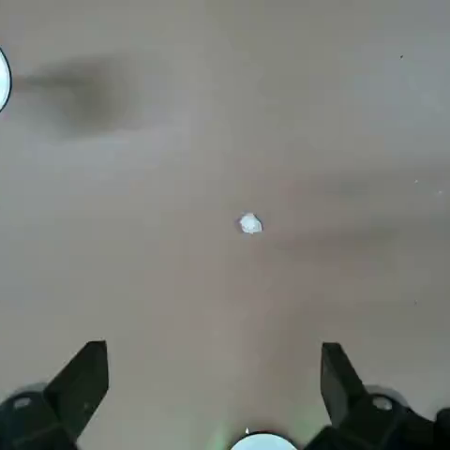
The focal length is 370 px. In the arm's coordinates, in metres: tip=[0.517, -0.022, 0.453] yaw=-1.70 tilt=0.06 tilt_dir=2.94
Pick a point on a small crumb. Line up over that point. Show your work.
Small crumb: at (251, 223)
Going straight down, the gripper lands at: (236, 209)
Offset right in the picture ≈ 0.024 m
Offset up in the picture ≈ -0.023 m
Picture right, in the arm's axes = (cos(yaw), sin(yaw)) = (cos(-1.70), sin(-1.70)) = (-0.129, -0.992)
Picture up, in the arm's axes = (-sin(yaw), cos(yaw)) = (0.992, -0.129)
Move = offset right × picture right + offset up × picture up = 0.024 × (-0.129, -0.992) + (-0.023) × (0.992, -0.129) = (-0.026, -0.021) m
Goal = tip + move = (0.517, -0.022) + (-0.026, -0.021) = (0.491, -0.043) m
Length of the move = √((-0.026)² + (-0.021)²) = 0.033 m
Already lined up (within 0.02 m)? 0.033 ≥ 0.02, so no
